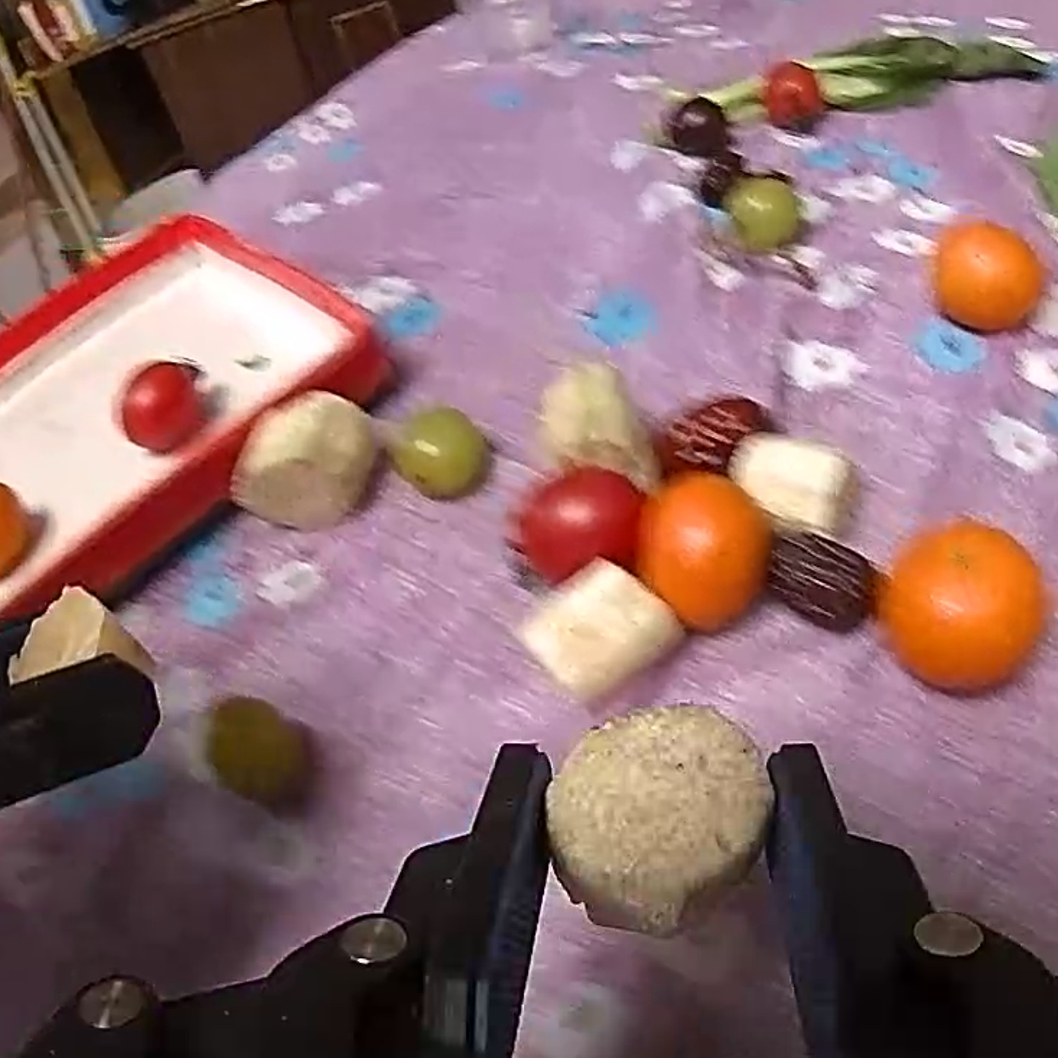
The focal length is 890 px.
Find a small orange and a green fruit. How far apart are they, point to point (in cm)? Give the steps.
Small orange: pixel (703, 543), depth ≈ 18.9 cm
Green fruit: pixel (439, 452), depth ≈ 24.1 cm
Difference across the image ≈ 7.4 cm
Depth difference = 24.1 - 18.9 = 5.2 cm
Distance = sqrt(difference across the image^2 + depth difference^2) = sqrt(7.4^2 + 5.2^2) = 9.0 cm
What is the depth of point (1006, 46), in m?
0.437
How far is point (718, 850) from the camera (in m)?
0.102
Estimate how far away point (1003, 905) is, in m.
0.152
